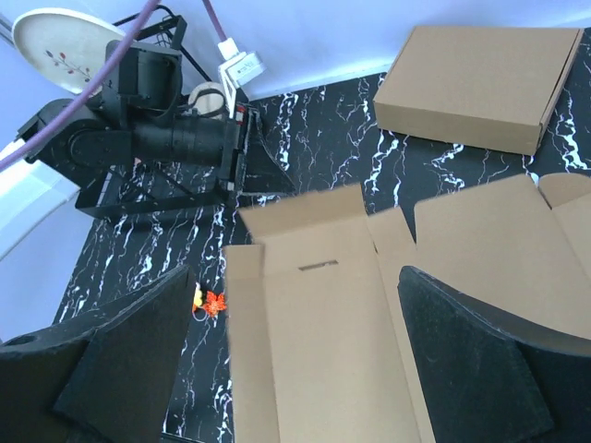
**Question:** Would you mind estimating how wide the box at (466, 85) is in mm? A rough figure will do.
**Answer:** 257 millimetres

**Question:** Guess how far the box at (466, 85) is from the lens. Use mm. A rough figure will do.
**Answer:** 557 millimetres

